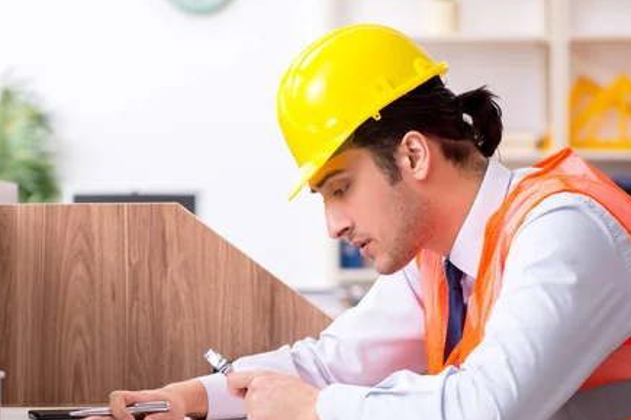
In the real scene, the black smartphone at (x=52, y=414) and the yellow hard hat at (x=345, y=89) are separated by fifty-seven centimetres, point to point.
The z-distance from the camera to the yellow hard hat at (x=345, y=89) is two hundred forty centimetres.
